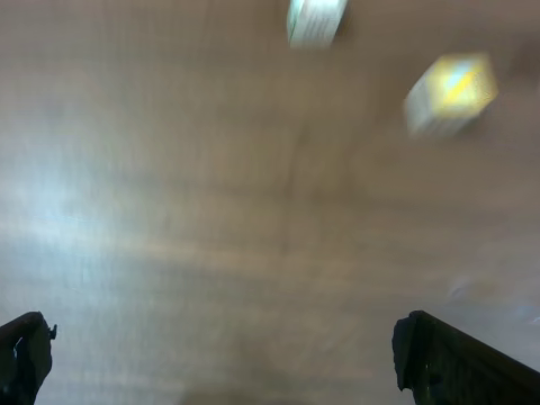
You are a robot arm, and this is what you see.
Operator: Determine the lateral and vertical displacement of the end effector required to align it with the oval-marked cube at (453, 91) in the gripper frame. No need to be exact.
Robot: 13 cm to the right / 4 cm up
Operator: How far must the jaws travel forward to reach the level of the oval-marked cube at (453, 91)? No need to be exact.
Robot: ~15 cm
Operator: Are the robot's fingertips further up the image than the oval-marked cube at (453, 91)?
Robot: no
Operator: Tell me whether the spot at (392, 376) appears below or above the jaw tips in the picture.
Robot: below
